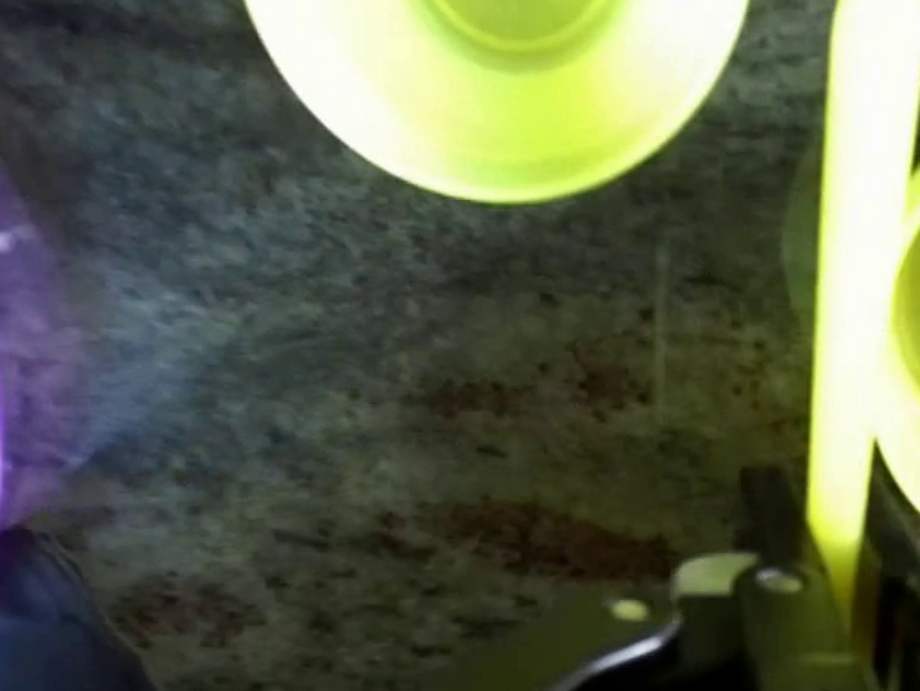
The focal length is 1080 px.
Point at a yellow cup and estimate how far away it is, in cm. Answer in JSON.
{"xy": [498, 28], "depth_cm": 24.0}
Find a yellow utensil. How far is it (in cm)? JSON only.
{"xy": [876, 43], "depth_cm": 12.0}
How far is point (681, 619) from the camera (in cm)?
12.1
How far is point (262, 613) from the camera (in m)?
0.302
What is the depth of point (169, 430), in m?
0.278
